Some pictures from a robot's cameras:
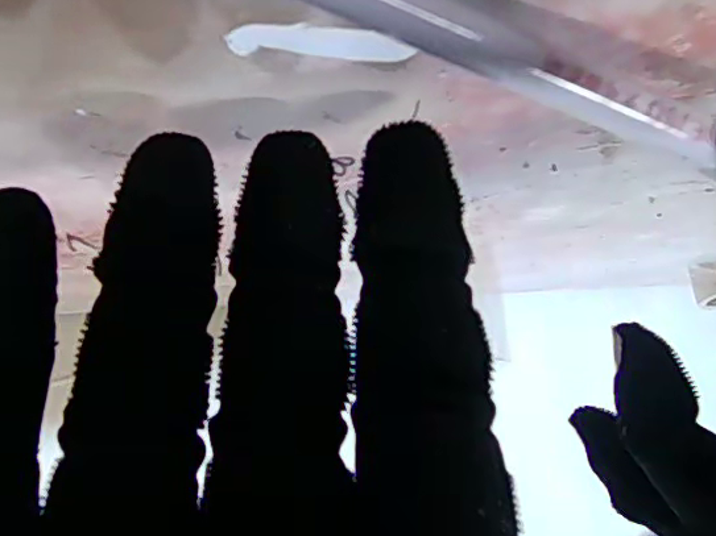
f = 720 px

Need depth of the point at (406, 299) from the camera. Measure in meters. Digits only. 0.11
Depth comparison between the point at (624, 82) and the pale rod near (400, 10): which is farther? point at (624, 82)
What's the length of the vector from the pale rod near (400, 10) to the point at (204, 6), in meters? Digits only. 0.03
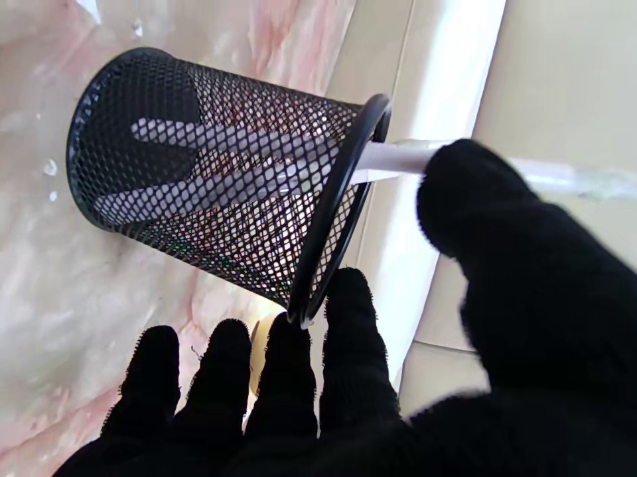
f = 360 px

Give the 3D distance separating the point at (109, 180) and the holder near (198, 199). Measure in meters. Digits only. 0.04
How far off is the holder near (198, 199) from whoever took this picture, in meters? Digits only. 0.12
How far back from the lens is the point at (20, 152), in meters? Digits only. 0.11
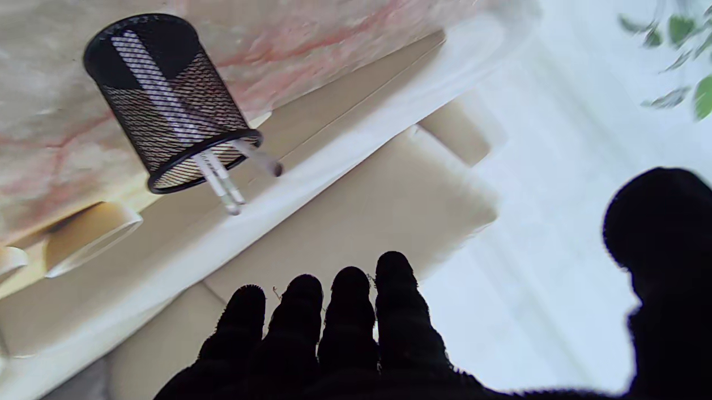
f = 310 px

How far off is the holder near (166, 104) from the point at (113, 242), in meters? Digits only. 0.33
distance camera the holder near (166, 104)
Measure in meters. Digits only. 0.20
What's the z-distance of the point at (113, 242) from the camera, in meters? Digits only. 0.42
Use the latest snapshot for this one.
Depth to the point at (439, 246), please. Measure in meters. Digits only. 0.50
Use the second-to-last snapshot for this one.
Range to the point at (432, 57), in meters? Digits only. 0.38
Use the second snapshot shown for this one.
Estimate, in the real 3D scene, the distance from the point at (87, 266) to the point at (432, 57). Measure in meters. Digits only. 0.37
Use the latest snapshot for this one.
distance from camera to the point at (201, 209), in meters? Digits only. 0.44
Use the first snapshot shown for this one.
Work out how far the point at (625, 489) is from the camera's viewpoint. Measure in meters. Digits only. 0.20
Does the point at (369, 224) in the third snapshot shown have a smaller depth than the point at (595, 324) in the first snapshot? Yes.
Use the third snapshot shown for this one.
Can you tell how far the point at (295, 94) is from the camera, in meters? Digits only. 0.49
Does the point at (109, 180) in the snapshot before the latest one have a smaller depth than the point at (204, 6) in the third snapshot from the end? No.
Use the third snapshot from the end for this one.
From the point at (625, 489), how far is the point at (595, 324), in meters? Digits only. 0.53
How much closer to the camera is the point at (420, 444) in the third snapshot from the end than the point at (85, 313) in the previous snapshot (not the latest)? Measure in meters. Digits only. 0.06
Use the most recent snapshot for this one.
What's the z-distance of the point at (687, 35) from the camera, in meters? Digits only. 0.71
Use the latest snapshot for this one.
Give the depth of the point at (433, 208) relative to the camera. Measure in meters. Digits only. 0.52
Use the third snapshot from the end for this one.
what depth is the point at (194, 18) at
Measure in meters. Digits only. 0.11
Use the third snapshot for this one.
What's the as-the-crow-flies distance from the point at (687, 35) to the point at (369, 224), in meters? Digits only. 0.87
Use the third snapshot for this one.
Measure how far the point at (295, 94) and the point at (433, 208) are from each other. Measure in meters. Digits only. 0.29
